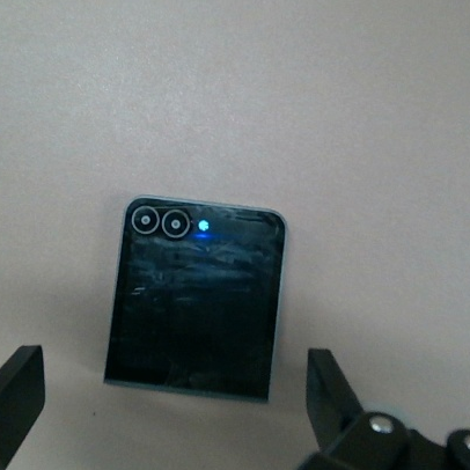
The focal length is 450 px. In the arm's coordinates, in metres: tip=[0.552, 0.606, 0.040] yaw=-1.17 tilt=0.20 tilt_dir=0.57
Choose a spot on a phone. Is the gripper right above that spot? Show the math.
Phone: pixel (195, 318)
Going straight down, the gripper lands at: (185, 341)
Offset right in the picture ≈ 0.004 m
Offset up in the picture ≈ 0.010 m
Picture right, in the arm's axes = (cos(yaw), sin(yaw)) = (cos(-1.17), sin(-1.17)) = (0.390, -0.921)
Picture up, in the arm's axes = (-sin(yaw), cos(yaw)) = (0.921, 0.390)
Move = offset right · picture right + offset up · picture up = 0.004 · (0.390, -0.921) + 0.010 · (0.921, 0.390) = (0.011, 0.000) m
Goal = tip + move = (0.552, 0.606) + (0.011, 0.000) = (0.563, 0.606) m
Length of the move = √(0.011² + 0.000²) = 0.011 m
Lined up (within 0.02 m)? 0.011 < 0.02, so yes
